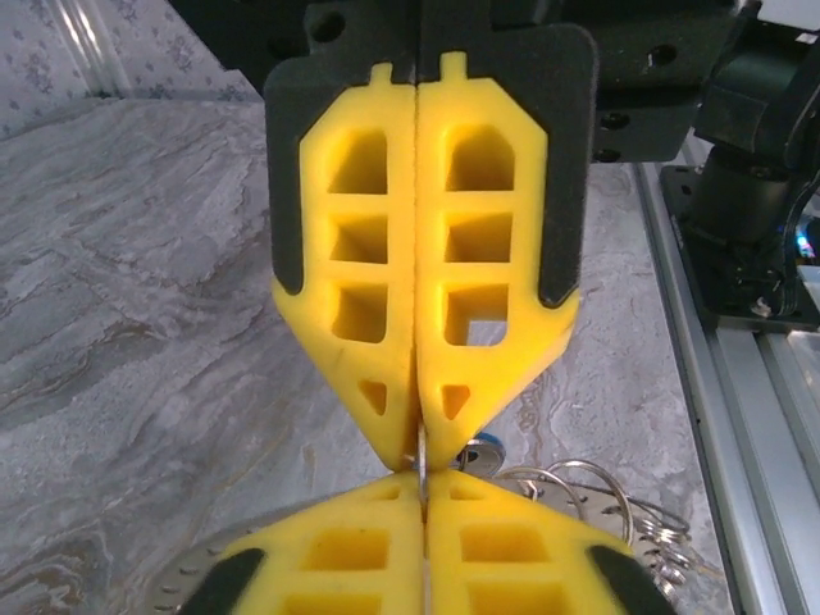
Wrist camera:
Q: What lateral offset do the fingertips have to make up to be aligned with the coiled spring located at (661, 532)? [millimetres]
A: right by 109mm
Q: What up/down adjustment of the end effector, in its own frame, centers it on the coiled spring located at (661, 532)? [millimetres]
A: down by 117mm
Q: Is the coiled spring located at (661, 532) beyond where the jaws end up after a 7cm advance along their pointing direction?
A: yes
